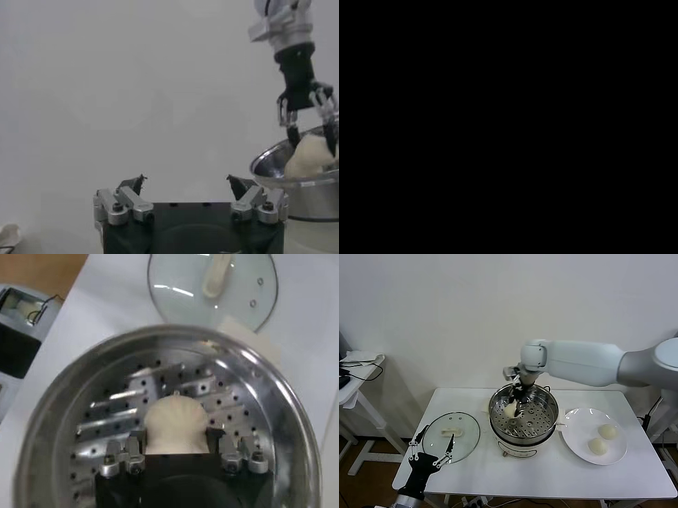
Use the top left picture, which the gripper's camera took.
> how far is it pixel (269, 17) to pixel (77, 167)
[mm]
617 millimetres.
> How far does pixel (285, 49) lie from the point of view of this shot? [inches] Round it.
15 inches.
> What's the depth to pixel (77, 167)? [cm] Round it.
68 centimetres.
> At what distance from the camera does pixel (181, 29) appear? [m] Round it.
0.70 metres.
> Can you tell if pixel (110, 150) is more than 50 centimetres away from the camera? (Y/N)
Y.
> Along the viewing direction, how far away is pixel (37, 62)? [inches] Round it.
26 inches.
